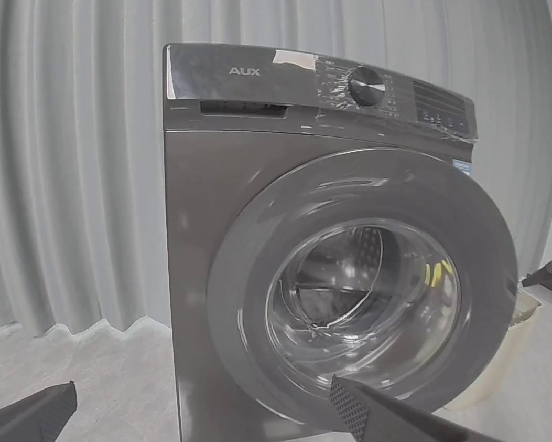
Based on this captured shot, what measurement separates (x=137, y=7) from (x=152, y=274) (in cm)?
93.1

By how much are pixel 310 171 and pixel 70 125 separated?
801mm

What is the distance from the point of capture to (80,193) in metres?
0.770

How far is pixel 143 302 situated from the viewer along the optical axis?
946mm

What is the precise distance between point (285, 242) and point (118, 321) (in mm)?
845

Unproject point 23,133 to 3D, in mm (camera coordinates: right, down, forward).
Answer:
(-799, -324, 627)

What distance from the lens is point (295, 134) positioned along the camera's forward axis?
1.287 ft

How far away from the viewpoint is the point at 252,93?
352mm

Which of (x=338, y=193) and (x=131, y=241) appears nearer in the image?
(x=338, y=193)

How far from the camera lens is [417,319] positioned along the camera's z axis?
584mm

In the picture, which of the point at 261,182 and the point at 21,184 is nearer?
the point at 261,182

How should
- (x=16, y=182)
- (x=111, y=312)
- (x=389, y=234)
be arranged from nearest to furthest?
(x=389, y=234), (x=16, y=182), (x=111, y=312)

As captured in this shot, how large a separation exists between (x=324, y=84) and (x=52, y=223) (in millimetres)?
887

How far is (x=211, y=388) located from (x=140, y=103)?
0.824 m

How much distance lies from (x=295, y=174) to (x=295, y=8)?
0.810 m

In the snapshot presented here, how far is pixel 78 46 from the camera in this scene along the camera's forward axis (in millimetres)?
630

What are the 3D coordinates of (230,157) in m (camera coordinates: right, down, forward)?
(-0.061, -0.089, 0.373)

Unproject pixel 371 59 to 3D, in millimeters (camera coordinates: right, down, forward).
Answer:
(391, -609, 981)

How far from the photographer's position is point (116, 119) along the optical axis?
0.752 meters

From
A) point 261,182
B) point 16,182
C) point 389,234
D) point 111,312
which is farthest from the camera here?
point 111,312

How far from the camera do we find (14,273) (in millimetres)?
659

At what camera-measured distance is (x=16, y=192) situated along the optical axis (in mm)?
645

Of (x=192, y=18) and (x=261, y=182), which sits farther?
(x=192, y=18)
